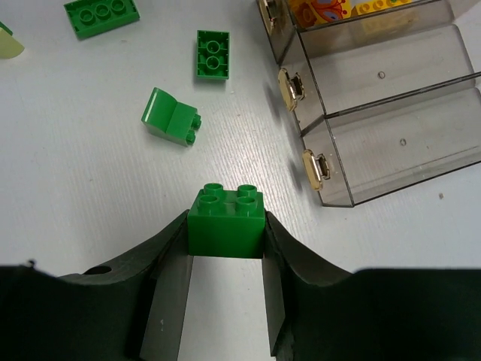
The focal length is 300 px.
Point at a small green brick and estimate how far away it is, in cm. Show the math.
Position in the image: (213, 43)
Opposite edges: (212, 78), (213, 31)
Size in pixels = √((213 − 212)² + (78 − 31)²) = 47 px
Actual size ≈ 4.4 cm
Distance from the camera = focal length × actual size / size in pixels = 300 × 4.4 / 47 = 28.1 cm
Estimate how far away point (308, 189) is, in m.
0.306
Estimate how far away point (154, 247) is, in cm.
9.5
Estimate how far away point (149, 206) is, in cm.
28.7
